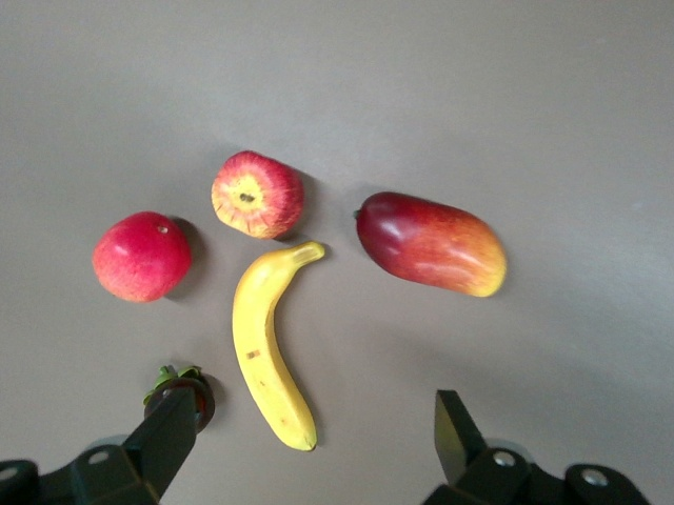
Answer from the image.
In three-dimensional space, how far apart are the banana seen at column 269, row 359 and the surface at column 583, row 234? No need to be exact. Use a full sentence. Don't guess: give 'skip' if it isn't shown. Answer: Measured point to point, the banana seen at column 269, row 359 and the surface at column 583, row 234 are 28 cm apart.
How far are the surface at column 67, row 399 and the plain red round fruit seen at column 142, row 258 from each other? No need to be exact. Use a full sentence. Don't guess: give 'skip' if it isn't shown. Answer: From the surface at column 67, row 399 to the plain red round fruit seen at column 142, row 258 it is 24 cm.
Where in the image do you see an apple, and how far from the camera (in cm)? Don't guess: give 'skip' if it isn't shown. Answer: column 258, row 194, 31 cm
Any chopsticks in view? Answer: nope
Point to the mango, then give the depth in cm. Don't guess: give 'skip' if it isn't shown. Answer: column 431, row 242, 30 cm
